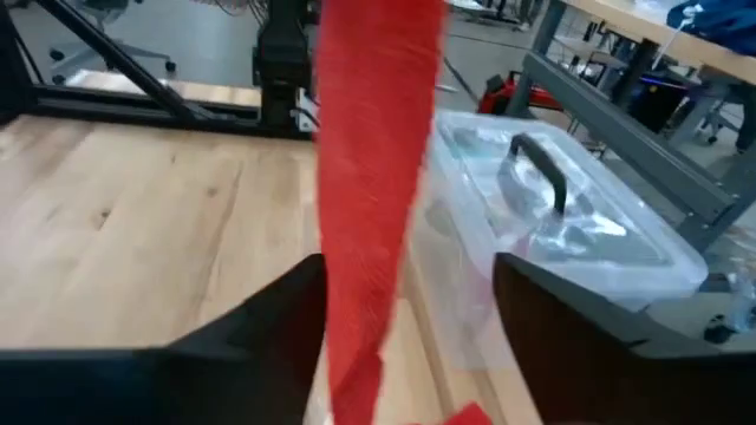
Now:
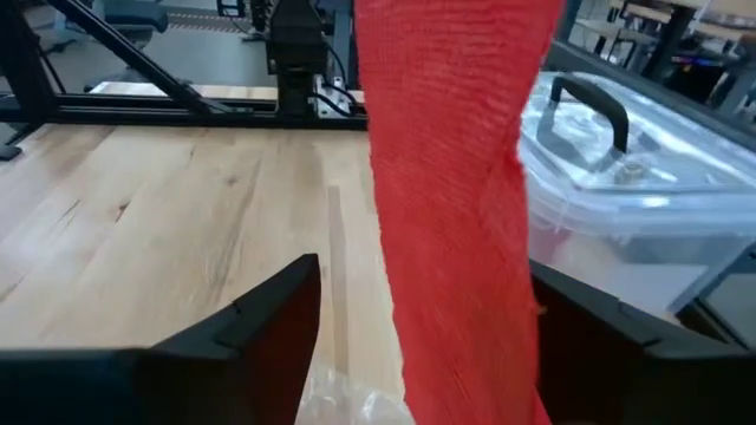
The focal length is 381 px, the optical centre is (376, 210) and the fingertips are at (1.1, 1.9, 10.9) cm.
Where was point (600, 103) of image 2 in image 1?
[546, 169]
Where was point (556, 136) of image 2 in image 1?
[513, 182]
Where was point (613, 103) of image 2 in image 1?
[554, 171]
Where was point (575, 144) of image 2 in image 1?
[526, 196]
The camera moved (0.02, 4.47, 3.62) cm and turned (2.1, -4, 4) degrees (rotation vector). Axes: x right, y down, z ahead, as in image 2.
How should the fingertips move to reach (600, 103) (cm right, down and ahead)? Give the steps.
Same point in image 1: (546, 169)
Lens distortion: small
Corrected for the turn = (546, 169) rotated by (-2.1, 4, -4) degrees = (575, 169)
Shift in y = 169 - 103 = 66 px
Pixels from centre = 169 - 210 = -41 px
Depth = (focal length * move down - pixels from centre * move ahead) / shift = (381 * 4.47 - (-41) * 3.62) / 66 = (1703.07 - (-148.42)) / 66 = 1851.49 / 66 = 28.1 cm
Right of the camera ≈ 16.8 cm
Down from the camera ≈ -8.0 cm
From the fingertips = (right, down, depth) - fingertips = (16.8, -8.0, 28.1) - (1.1, 1.9, 10.9) = (15.7, -9.9, 17.2) cm
Between the fingers? no
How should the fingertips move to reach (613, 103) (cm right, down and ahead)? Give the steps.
Same point in image 1: (554, 171)
Lens distortion: small
Corrected for the turn = (554, 171) rotated by (-2.1, 4, -4) degrees = (584, 170)
Shift in y = 170 - 103 = 67 px
Pixels from centre = 170 - 210 = -40 px
Depth = (focal length * move down - pixels from centre * move ahead) / shift = (381 * 4.47 - (-40) * 3.62) / 67 = (1703.07 - (-144.8)) / 67 = 1847.87 / 67 = 27.6 cm
Right of the camera ≈ 17.5 cm
Down from the camera ≈ -7.8 cm
From the fingertips = (right, down, depth) - fingertips = (17.5, -7.8, 27.6) - (1.1, 1.9, 10.9) = (16.4, -9.7, 16.7) cm
Between the fingers? no
